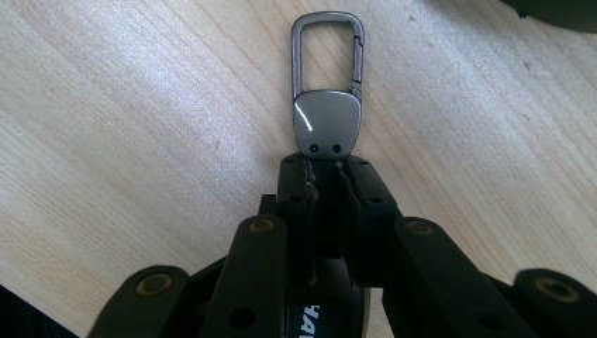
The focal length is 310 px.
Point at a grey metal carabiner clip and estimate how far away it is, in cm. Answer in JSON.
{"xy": [325, 116], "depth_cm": 8.1}
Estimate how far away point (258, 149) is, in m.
0.104
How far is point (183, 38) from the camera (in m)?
0.093
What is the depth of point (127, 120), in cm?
10.1
